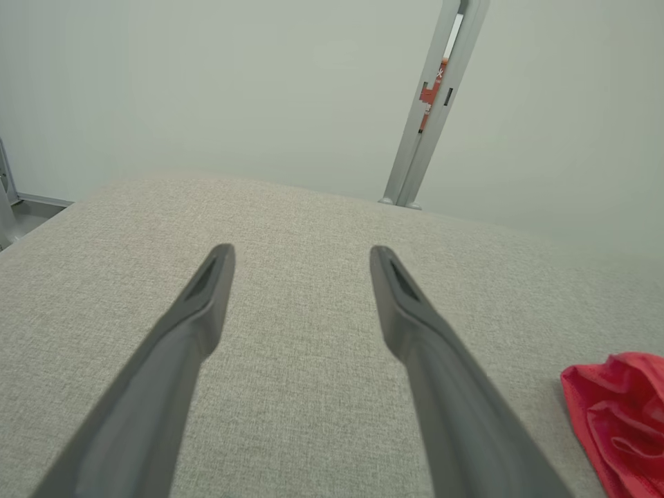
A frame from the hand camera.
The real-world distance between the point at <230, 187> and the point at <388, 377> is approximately 0.31m.
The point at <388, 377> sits 0.23m from the camera.
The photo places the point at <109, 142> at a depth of 0.73m.
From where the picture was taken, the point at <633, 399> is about 0.21m away.
